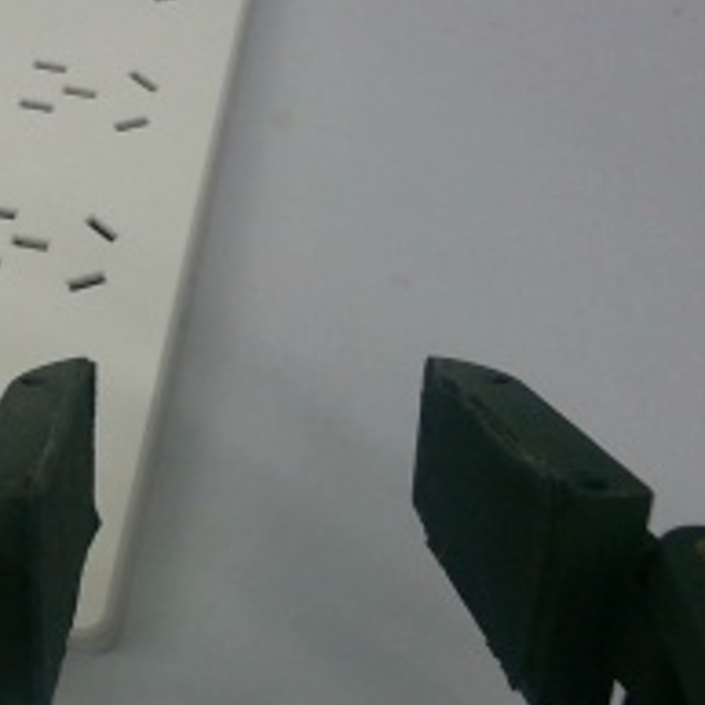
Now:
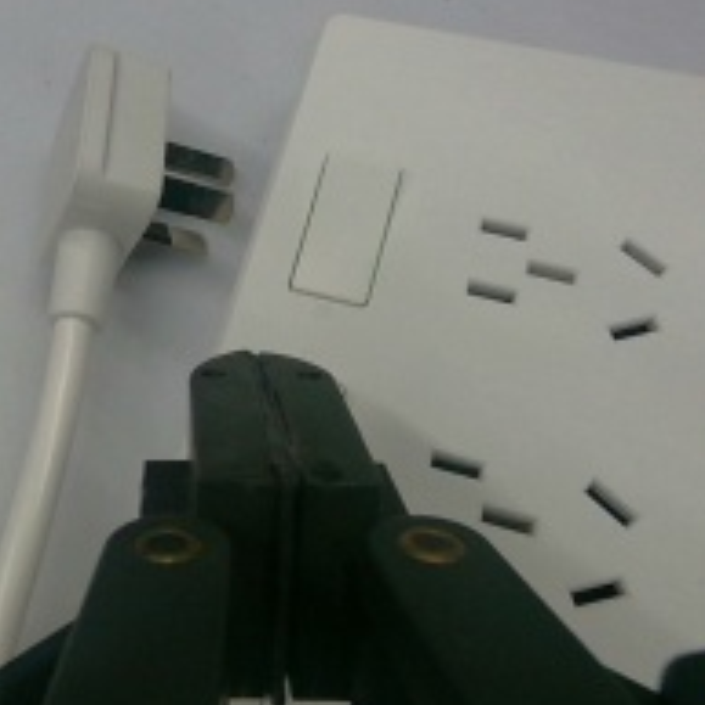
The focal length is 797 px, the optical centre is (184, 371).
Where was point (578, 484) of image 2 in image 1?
[124, 73]
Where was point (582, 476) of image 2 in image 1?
[127, 69]
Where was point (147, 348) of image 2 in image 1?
out of view
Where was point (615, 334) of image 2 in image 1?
out of view
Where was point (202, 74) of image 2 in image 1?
out of view
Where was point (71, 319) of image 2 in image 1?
out of view
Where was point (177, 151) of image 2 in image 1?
out of view
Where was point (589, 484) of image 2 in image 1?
[131, 73]
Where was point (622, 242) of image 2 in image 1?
out of view
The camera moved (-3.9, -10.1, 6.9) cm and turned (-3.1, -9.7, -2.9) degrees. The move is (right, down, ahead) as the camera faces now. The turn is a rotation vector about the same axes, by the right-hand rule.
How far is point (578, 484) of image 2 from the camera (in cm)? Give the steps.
In image 1: (124, 73)
Lens distortion: small
Corrected for the turn = (124, 73) rotated by (3.1, 9.7, 2.9) degrees = (276, 22)
Shift in y = 22 − 484 = -462 px
Pixels from centre = 22 − 371 = -349 px
Depth = (focal length × move down − pixels from centre × move ahead) ÷ shift = (797 × (-10.1) − (-349) × 6.9) ÷ (-462) = (-8049.7 − (-2408.1)) ÷ (-462) = -5641.6 ÷ (-462) = 12.2 cm
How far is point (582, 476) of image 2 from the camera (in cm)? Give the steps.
In image 1: (127, 69)
Lens distortion: small
Corrected for the turn = (127, 69) rotated by (3.1, 9.7, 2.9) degrees = (279, 18)
Shift in y = 18 − 476 = -458 px
Pixels from centre = 18 − 371 = -353 px
Depth = (focal length × move down − pixels from centre × move ahead) ÷ shift = (797 × (-10.1) − (-353) × 6.9) ÷ (-458) = (-8049.7 − (-2435.7)) ÷ (-458) = -5614 ÷ (-458) = 12.3 cm
